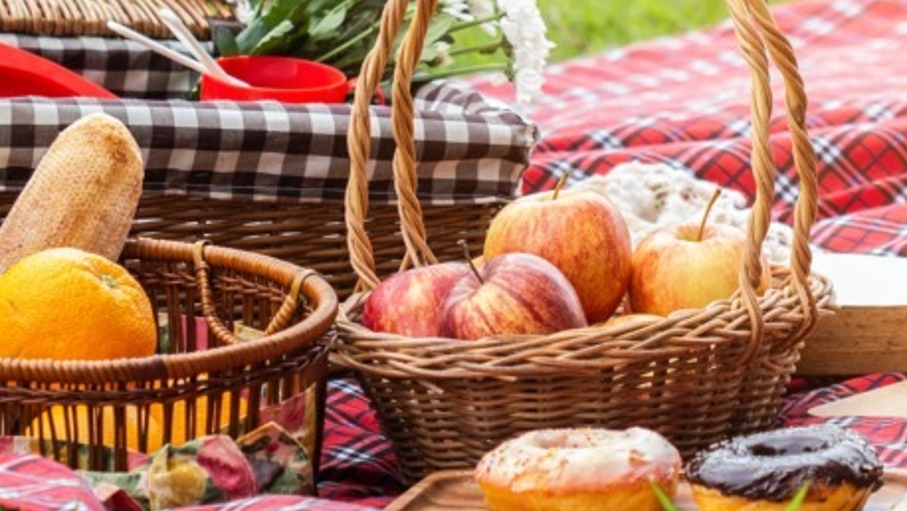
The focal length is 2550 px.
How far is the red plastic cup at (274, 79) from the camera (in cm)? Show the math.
Opposite edges: (201, 77), (350, 82)
Real size ≈ 18.3 cm
Size in the image = sqrt((350 - 201)^2 + (82 - 77)^2) = 149 px
Depth = focal length * real size / size in the image = 2550 * 18.3 / 149 = 313.2 cm
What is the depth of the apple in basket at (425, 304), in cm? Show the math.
Opposite edges: (362, 323), (474, 271)
Real size ≈ 12.3 cm
Size in the image = sqrt((474 - 362)^2 + (323 - 271)^2) = 123 px
Depth = focal length * real size / size in the image = 2550 * 12.3 / 123 = 255.0 cm
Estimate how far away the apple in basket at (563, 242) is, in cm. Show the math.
Opposite edges: (495, 216), (624, 298)
Real size ≈ 15.6 cm
Size in the image = sqrt((624 - 495)^2 + (298 - 216)^2) = 153 px
Depth = focal length * real size / size in the image = 2550 * 15.6 / 153 = 260.0 cm
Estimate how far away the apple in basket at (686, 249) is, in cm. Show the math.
Opposite edges: (714, 189), (714, 301)
Real size ≈ 11.4 cm
Size in the image = 301 - 189 = 112 px
Depth = focal length * real size / size in the image = 2550 * 11.4 / 112 = 259.6 cm
